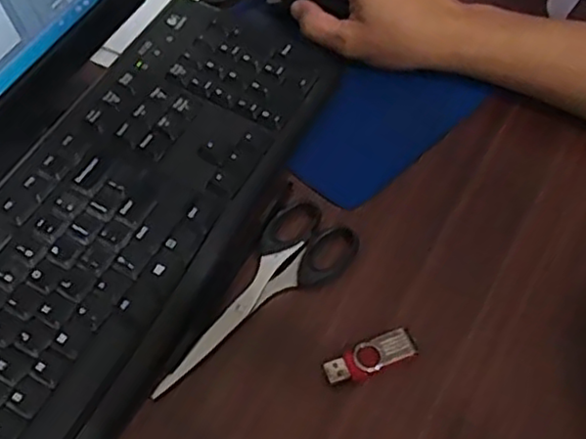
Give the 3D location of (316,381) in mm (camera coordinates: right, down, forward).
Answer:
(13, 91, 383)

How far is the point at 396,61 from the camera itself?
50.7 centimetres

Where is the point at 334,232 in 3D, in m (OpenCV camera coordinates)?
(0.026, 0.008, 0.442)

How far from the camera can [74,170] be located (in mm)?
449

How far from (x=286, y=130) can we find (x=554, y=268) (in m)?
0.197

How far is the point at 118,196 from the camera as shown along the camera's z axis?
17.27 inches

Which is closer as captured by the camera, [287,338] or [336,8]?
[287,338]

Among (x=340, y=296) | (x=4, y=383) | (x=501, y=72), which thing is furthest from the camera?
(x=501, y=72)

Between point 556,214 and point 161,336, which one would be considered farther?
point 556,214

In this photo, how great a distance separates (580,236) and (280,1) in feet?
0.951

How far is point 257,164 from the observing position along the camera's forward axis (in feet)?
1.514

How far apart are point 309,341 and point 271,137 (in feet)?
0.494

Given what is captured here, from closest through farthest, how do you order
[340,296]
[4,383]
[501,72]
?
[4,383]
[340,296]
[501,72]

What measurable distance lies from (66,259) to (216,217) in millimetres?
95

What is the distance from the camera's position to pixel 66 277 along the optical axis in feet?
1.343

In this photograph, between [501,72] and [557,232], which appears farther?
[501,72]

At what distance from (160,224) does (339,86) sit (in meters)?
0.171

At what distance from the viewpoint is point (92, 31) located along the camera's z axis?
48.0cm

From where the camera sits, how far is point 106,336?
1.283 ft

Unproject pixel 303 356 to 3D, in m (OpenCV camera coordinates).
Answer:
(0.006, 0.078, 0.391)

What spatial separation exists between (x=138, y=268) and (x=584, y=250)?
0.277m

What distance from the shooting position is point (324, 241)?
0.439 meters

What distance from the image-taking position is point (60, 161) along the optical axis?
0.452 metres
